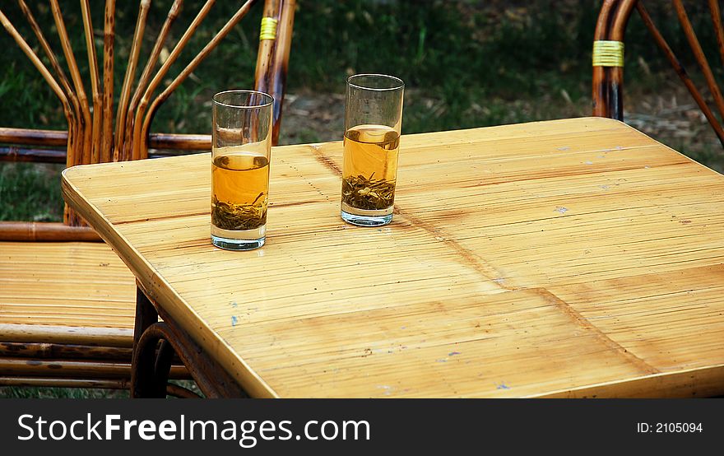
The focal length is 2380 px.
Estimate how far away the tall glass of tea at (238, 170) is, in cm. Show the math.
Opposite edges: (243, 90), (240, 251)
True size ≈ 16.5 cm
Apparent size = √((243 - 240)² + (251 - 90)²) = 161 px
Depth = focal length · true size / apparent size = 2380 · 16.5 / 161 = 243.9 cm
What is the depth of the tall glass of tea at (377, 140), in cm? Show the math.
Opposite edges: (377, 73), (366, 227)
True size ≈ 16.2 cm
Apparent size = √((377 - 366)² + (227 - 73)²) = 154 px
Depth = focal length · true size / apparent size = 2380 · 16.2 / 154 = 250.4 cm
